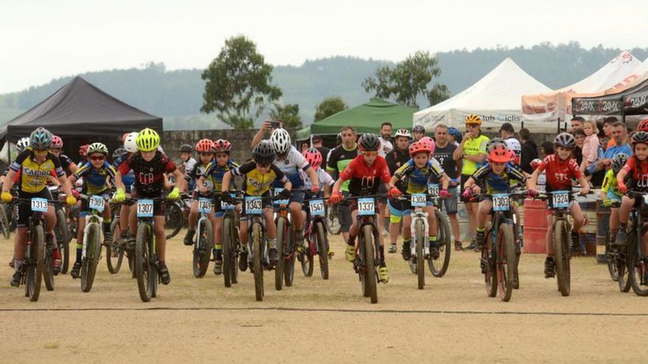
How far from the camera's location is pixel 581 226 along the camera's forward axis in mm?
14414

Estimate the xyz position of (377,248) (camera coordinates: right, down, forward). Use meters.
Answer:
(0.56, 0.70, 13.05)

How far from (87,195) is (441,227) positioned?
4.54 m

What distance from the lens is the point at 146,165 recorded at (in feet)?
45.5

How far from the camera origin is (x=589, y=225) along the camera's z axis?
62.9 feet

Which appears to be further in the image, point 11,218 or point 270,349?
point 11,218

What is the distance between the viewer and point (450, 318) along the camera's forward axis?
11.4 metres

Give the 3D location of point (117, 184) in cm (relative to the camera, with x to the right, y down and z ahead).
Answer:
(-232, 2, 1389)

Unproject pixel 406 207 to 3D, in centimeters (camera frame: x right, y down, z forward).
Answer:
(107, 32, 1599)

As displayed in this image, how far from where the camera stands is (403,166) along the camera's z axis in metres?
15.4

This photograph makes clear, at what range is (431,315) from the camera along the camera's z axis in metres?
11.6

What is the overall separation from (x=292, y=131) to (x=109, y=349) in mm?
28418

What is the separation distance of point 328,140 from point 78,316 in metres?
24.8

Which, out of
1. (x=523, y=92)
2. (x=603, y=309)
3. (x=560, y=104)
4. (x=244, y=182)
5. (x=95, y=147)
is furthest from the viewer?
(x=523, y=92)

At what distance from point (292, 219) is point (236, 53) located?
48514mm

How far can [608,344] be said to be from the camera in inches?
377

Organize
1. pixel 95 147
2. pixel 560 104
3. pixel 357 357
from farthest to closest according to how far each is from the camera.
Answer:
pixel 560 104
pixel 95 147
pixel 357 357

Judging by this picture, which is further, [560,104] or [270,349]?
[560,104]

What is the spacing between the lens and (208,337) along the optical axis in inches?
403

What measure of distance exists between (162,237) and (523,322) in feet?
14.7

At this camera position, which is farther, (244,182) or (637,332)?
(244,182)

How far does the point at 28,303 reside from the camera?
13.3 meters

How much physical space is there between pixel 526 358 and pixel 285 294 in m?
5.34
